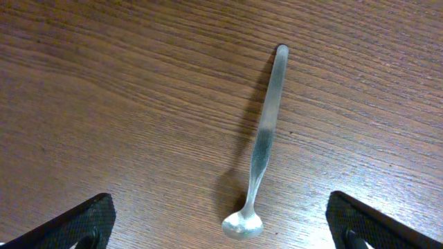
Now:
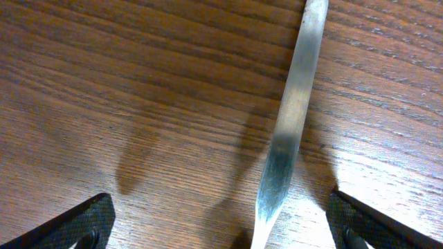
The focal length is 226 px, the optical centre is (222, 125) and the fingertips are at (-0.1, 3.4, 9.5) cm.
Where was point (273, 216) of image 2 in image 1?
[260, 175]
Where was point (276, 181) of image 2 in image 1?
[261, 150]
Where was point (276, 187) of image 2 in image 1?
[262, 154]
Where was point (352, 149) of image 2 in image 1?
[310, 135]
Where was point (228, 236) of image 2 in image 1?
[232, 198]
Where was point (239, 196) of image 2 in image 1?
[239, 167]
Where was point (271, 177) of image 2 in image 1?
[258, 148]
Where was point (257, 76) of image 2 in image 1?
[251, 88]
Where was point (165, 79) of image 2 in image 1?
[198, 89]
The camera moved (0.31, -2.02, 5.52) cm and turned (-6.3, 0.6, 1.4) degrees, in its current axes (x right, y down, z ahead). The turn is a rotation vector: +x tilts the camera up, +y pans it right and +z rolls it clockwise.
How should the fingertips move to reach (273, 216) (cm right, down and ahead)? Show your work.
In image 1: (260, 175)
Lens distortion: small
Corrected for the turn = (260, 175) rotated by (6.3, -0.6, -1.4) degrees = (258, 149)
Shift in y = 149 - 216 = -67 px
Pixels from centre = 149 - 125 = 24 px
Depth = (focal length * move down - pixels from centre * move ahead) / shift = (226 * (-2.02) - 24 * 5.52) / (-67) = (-456.52 - 132.48) / (-67) = -589 / (-67) = 8.8 cm
Right of the camera = (x - centre x) * depth / focal length = (273 - 222) * 8.8 / 226 = 2.0 cm
Down from the camera = (y - centre y) * depth / focal length = (216 - 125) * 8.8 / 226 = 3.5 cm
From the fingertips = (right, down, depth) - fingertips = (2.0, 3.5, 8.8) - (-0.1, 3.4, 9.5) = (2.1, 0.1, -0.7) cm
If I closed now, would that point be between the fingertips? maybe
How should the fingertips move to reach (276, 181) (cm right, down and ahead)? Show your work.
In image 1: (261, 150)
Lens distortion: small
Corrected for the turn = (261, 150) rotated by (6.3, -0.6, -1.4) degrees = (259, 124)
Shift in y = 124 - 181 = -57 px
Pixels from centre = 124 - 125 = -1 px
Depth = (focal length * move down - pixels from centre * move ahead) / shift = (226 * (-2.02) - (-1) * 5.52) / (-57) = (-456.52 - (-5.52)) / (-57) = -451 / (-57) = 7.9 cm
Right of the camera = (x - centre x) * depth / focal length = (276 - 222) * 7.9 / 226 = 1.9 cm
Down from the camera = (y - centre y) * depth / focal length = (181 - 125) * 7.9 / 226 = 2.0 cm
From the fingertips = (right, down, depth) - fingertips = (1.9, 2.0, 7.9) - (-0.1, 3.4, 9.5) = (2.0, -1.4, -1.6) cm
If I closed now, would that point be between the fingertips? no
